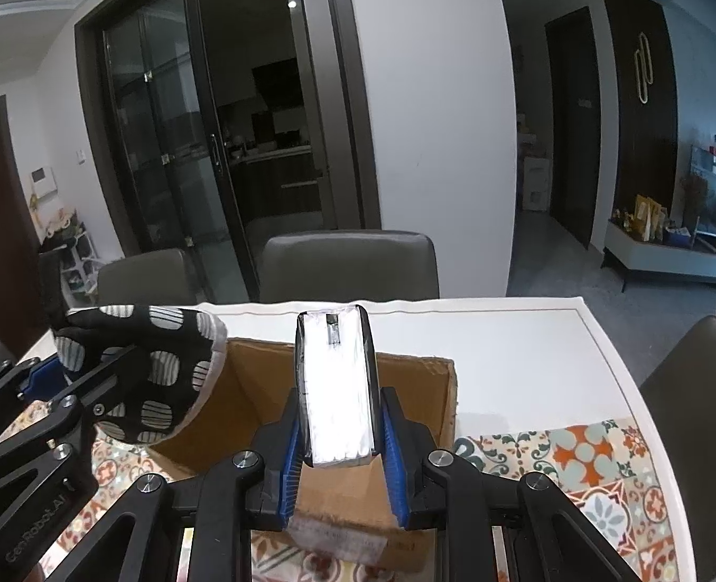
what is the distance from camera to the surface at (267,109) minus the distance to the surface at (335,102)
Answer in meters. Format: JSON
Answer: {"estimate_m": 1.92}
The surface at (340,137) is how far from the camera (meters)? Format: JSON
Answer: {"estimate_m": 1.33}
Which of the surface at (547,202) and the surface at (186,87) is at the front, depth-wise? Format: JSON
Answer: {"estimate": "surface at (186,87)"}
What distance is the surface at (128,379) from the camera at (meters)? Format: JSON
Answer: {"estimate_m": 0.11}
